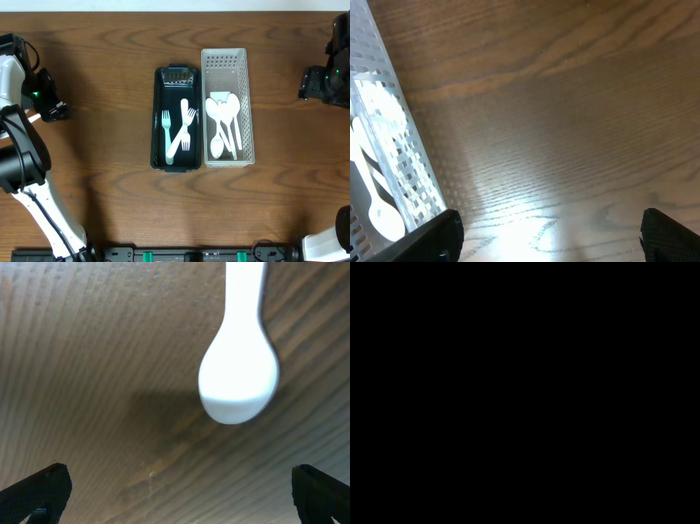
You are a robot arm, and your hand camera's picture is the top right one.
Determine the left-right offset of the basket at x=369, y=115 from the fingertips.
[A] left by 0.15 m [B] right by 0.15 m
[A]
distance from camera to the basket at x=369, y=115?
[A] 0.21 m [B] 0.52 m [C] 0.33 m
[A]
